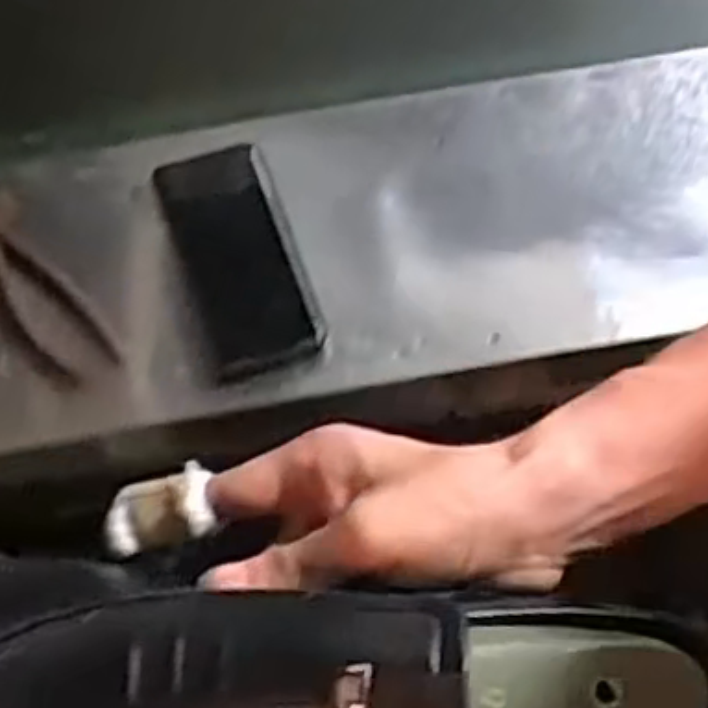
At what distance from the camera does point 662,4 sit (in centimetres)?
120.6

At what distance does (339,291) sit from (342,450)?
12.98 inches

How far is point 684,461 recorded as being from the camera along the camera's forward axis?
454 mm

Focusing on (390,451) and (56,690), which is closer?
(56,690)

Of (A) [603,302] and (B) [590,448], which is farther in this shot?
(A) [603,302]

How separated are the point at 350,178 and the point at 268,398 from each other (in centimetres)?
17.8

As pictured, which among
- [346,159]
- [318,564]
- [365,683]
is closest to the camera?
[365,683]

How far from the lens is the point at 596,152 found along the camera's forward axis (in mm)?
826

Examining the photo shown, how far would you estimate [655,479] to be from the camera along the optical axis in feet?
1.482

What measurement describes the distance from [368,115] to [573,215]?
0.173 metres

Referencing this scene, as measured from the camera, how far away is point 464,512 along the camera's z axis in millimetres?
429

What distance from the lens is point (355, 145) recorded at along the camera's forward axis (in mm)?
857

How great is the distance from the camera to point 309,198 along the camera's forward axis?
830 millimetres

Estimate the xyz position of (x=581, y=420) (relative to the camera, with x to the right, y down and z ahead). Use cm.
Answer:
(8.9, 2.6, 45.1)

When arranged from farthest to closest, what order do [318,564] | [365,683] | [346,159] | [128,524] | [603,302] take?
[346,159] > [603,302] > [128,524] > [318,564] > [365,683]

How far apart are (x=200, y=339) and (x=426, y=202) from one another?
18.6 cm

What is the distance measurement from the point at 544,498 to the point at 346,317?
1.195ft

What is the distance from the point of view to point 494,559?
1.432 ft

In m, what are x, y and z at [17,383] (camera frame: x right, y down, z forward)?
(-0.228, 0.020, 0.794)

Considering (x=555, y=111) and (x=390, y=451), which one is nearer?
(x=390, y=451)

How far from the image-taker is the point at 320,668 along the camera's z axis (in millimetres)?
385

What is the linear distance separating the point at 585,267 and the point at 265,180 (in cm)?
23.4

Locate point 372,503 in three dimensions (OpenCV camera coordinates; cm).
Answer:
(0.7, 5.6, 43.0)
